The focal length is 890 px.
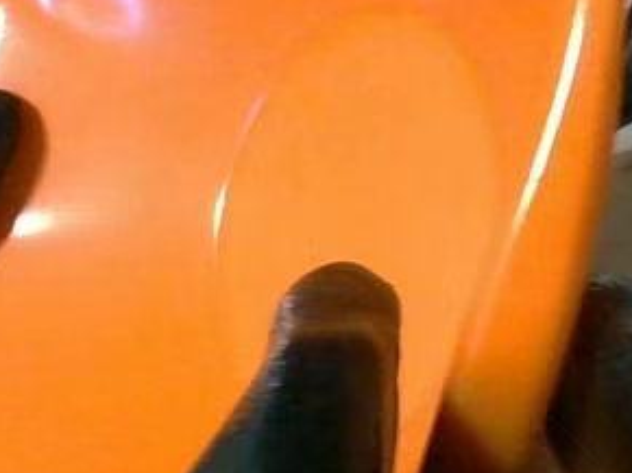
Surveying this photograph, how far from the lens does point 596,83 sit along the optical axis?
74 mm

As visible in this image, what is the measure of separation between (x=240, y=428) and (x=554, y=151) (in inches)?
1.37

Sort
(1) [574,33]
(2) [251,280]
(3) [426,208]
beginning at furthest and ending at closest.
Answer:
(2) [251,280]
(3) [426,208]
(1) [574,33]

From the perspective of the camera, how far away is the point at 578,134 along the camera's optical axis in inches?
2.89

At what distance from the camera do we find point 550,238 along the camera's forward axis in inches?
2.93

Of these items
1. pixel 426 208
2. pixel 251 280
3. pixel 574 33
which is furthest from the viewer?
pixel 251 280

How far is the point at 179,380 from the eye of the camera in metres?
0.21

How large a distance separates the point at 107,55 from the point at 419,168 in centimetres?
10.9

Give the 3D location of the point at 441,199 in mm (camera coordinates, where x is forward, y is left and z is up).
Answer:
(146, -21, 6)

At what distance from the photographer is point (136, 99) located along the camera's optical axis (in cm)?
22.6

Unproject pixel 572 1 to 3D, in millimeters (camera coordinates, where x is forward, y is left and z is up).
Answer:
(74, -22, 21)

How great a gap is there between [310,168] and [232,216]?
1.36 inches

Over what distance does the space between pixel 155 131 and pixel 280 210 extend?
0.05 m

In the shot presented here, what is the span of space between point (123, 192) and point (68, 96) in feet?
0.10

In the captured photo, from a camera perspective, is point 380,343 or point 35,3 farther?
point 35,3

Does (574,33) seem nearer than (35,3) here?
Yes

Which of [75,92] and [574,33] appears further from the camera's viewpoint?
[75,92]

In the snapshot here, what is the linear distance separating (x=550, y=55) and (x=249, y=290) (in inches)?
5.23

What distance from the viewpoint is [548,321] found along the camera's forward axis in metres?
0.07

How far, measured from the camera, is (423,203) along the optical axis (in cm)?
15.0

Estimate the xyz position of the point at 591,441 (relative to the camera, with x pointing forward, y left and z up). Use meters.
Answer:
(0.073, -0.024, -0.017)

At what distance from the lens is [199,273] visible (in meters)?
0.22

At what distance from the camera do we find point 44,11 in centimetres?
23.2
